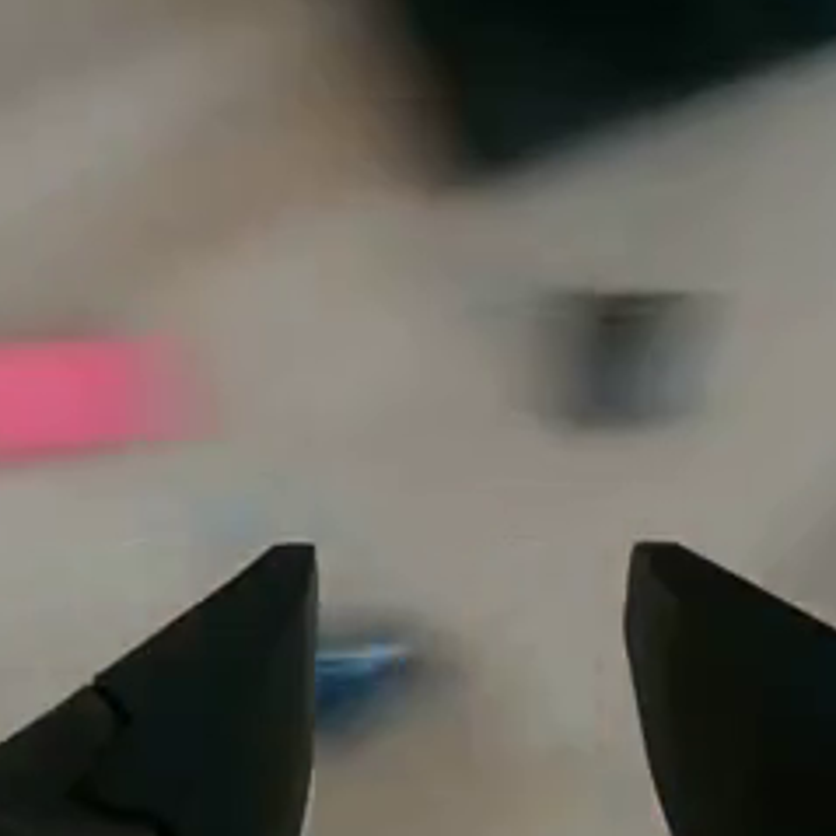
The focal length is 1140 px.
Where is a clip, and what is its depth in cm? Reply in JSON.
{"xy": [613, 348], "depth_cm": 27.7}
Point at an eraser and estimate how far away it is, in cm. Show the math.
Position in the image: (26, 407)
Endpoints: (16, 345), (28, 460)
Apparent span = √((28 − 16)² + (460 − 345)²) = 116 px
Real span ≈ 2.3 cm
Distance from the camera = focal length × real span / apparent span = 1140 × 2.3 / 116 = 22.6 cm
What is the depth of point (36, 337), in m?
0.23
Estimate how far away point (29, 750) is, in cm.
6.6
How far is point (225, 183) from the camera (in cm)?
24.7
